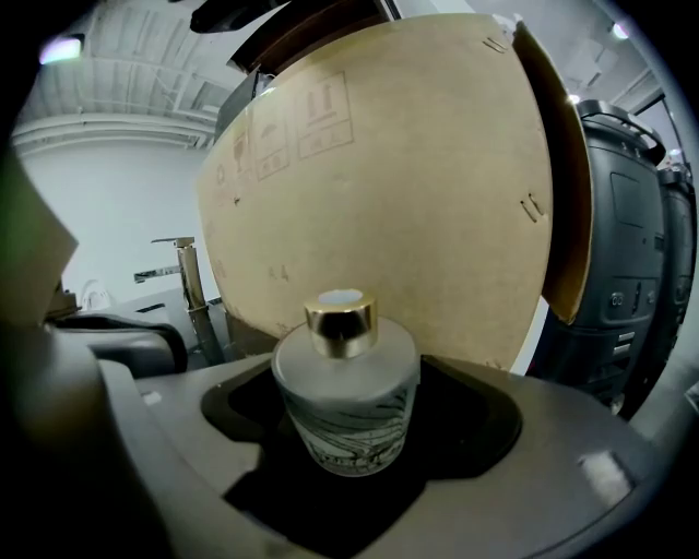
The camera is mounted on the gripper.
* **nearer to lens (pixel [321, 202] / the tall cardboard box at [415, 185]):** the tall cardboard box at [415, 185]
* **estimated depth of pixel [472, 247]:** 8.9 cm
* **camera range to pixel [486, 321]:** 9.7 cm
* **line length the tall cardboard box at [415, 185] to pixel [468, 323]:** 10.2 cm
